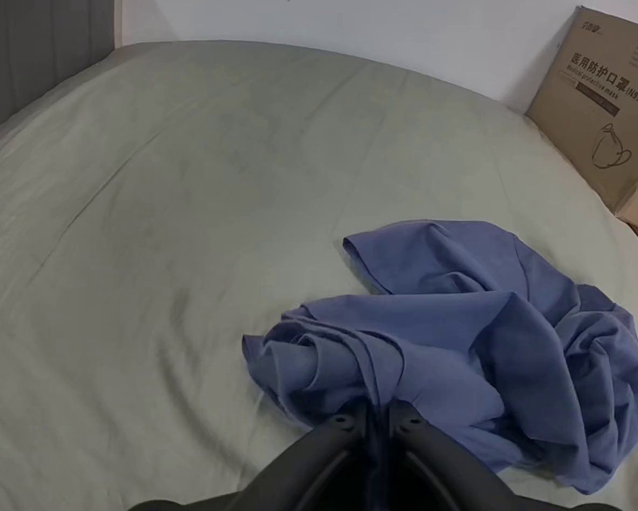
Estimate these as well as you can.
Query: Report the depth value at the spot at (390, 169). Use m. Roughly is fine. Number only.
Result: 0.38
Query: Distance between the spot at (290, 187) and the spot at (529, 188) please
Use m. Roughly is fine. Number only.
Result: 0.41
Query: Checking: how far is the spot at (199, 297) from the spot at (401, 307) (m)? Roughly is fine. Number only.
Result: 0.15
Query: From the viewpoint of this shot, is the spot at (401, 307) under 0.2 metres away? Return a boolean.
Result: True
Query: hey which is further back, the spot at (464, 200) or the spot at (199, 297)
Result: spot at (464, 200)
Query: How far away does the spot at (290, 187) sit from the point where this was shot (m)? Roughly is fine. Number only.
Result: 0.32
